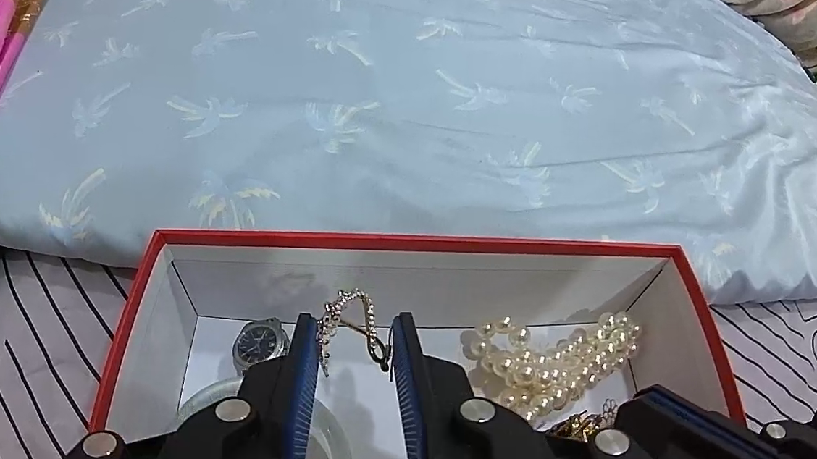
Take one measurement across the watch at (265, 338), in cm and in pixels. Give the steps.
Physical size ≈ 2.5 cm
Opposite edges: (232, 354), (284, 330)
Size in the image = √((284 − 232)² + (354 − 330)²) = 57 px
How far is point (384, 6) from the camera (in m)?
0.357
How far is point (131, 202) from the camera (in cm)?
20.0
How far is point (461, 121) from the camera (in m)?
0.256
